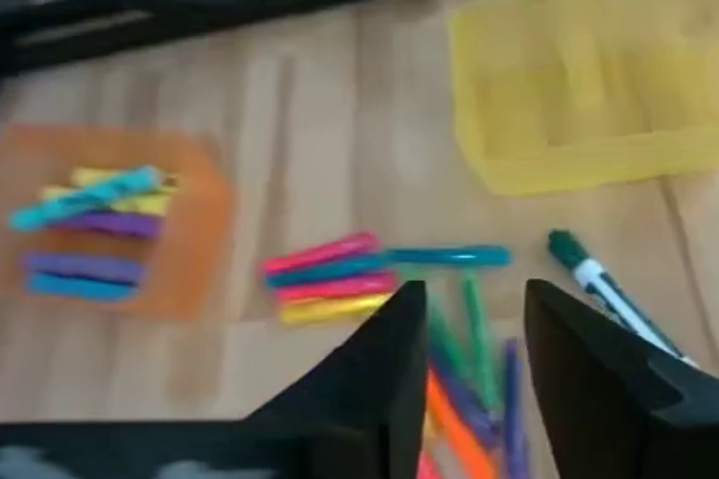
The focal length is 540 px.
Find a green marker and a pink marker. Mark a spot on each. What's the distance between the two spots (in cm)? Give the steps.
Green marker: at (473, 296), depth ≈ 34.3 cm
Pink marker: at (360, 243), depth ≈ 37.1 cm
Difference across the image ≈ 8.3 cm
Depth difference = 37.1 - 34.3 = 2.8 cm
Distance = sqrt(difference across the image^2 + depth difference^2) = sqrt(8.3^2 + 2.8^2) = 8.8 cm
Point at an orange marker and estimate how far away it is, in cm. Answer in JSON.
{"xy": [480, 468], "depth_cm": 29.8}
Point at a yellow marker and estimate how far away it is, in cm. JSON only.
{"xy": [148, 204], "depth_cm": 40.6}
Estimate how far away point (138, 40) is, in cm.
50.0
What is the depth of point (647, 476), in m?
0.06
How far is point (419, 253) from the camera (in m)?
0.36
